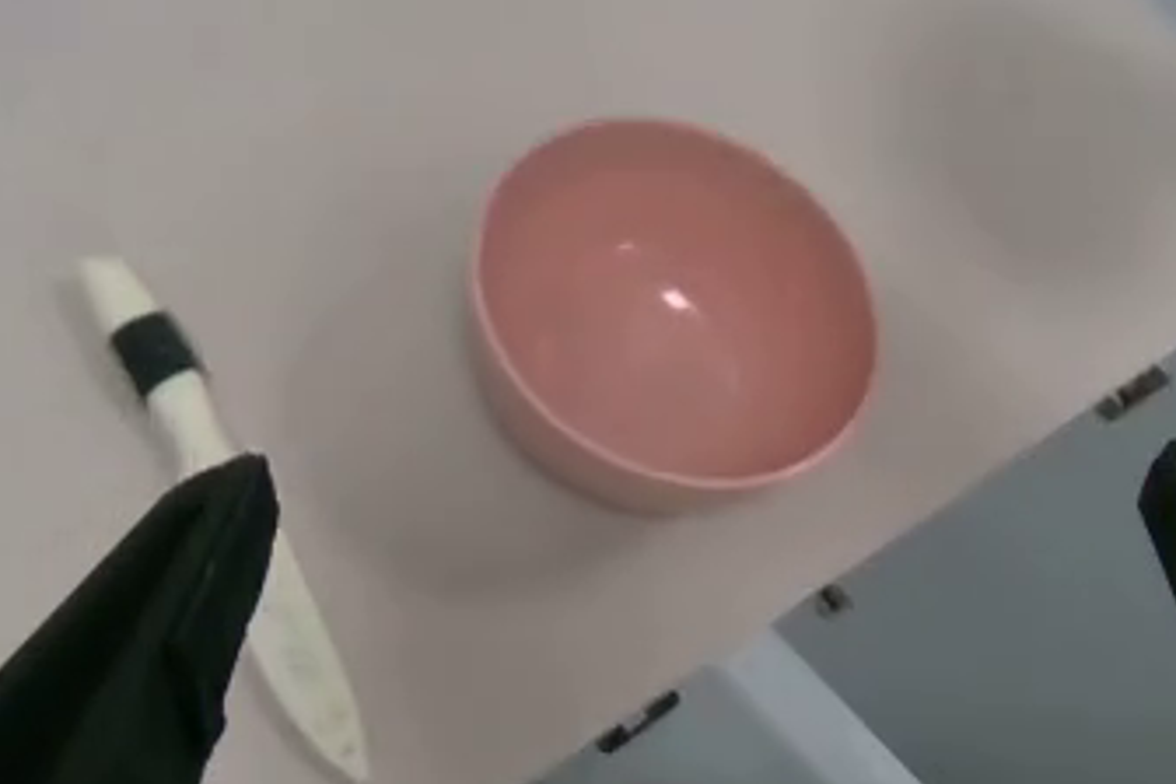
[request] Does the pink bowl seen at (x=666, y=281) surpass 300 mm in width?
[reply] No.
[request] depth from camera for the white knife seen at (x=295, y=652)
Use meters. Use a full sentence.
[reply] Measured from the camera, the white knife seen at (x=295, y=652) is 0.357 m away.
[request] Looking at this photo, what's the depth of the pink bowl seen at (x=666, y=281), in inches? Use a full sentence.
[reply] The camera sees the pink bowl seen at (x=666, y=281) at a depth of 17.7 in.
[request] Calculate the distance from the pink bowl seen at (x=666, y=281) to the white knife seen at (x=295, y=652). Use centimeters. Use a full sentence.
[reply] The pink bowl seen at (x=666, y=281) and the white knife seen at (x=295, y=652) sit about 20.5 cm from each other.
